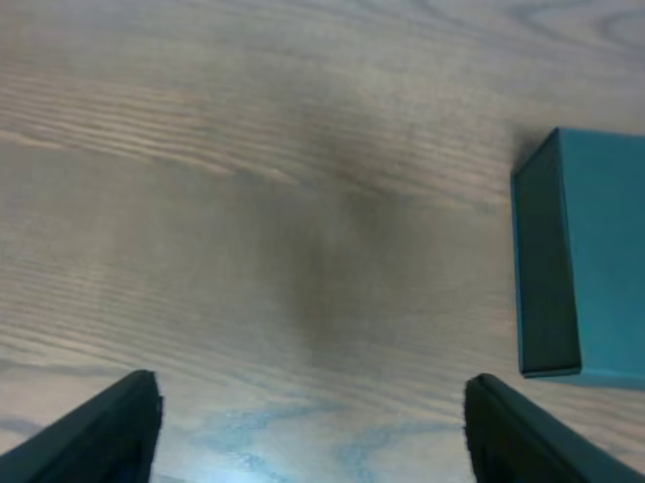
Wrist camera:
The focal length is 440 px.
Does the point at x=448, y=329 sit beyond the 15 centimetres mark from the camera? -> Yes
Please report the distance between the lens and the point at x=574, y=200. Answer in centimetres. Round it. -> Approximately 31 centimetres
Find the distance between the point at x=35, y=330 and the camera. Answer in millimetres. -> Approximately 343 millimetres
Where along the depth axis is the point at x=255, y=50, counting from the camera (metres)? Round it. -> Approximately 0.45 metres
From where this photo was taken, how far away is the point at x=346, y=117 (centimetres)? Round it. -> Approximately 42 centimetres
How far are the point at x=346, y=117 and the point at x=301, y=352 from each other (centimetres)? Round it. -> Approximately 23 centimetres
